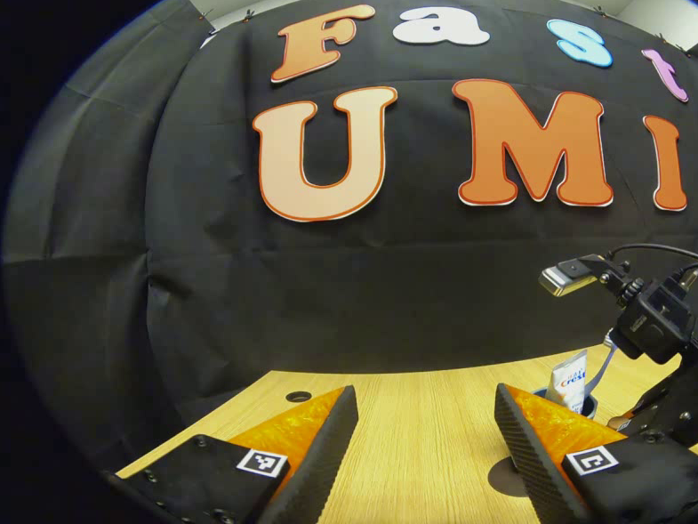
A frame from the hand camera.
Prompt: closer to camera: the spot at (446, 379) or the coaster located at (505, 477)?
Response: the coaster located at (505, 477)

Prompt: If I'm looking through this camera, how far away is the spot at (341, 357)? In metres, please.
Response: ~0.608 m

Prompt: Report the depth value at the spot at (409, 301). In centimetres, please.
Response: ~55.2 cm

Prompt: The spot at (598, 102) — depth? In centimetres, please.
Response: ~36.5 cm

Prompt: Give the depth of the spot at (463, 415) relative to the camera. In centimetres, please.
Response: ~40.5 cm

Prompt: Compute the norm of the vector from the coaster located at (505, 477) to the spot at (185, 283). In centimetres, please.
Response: ~69.2 cm

